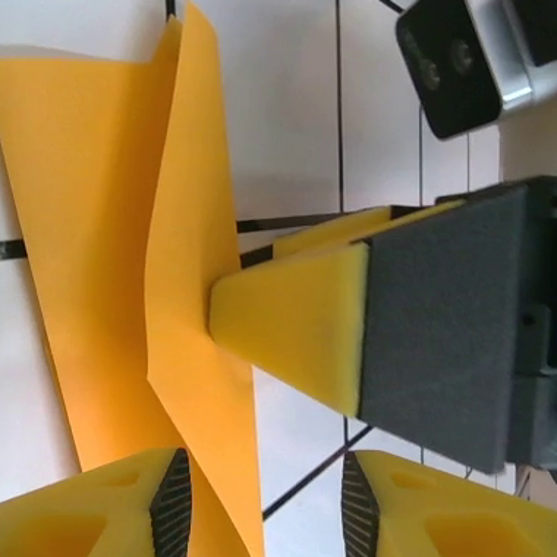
Sideways, where's the orange-yellow paper at pixel <82, 125> compared to the fingertips (millimetres)? -> Left by 41 mm.
From the gripper's perspective, how far above or below its aim is the orange-yellow paper at pixel <82, 125> (millimetres)? -> Up by 42 mm.
how much further forward from the fingertips to the orange-yellow paper at pixel <82, 125>
Use millimetres. -> About 62 mm.
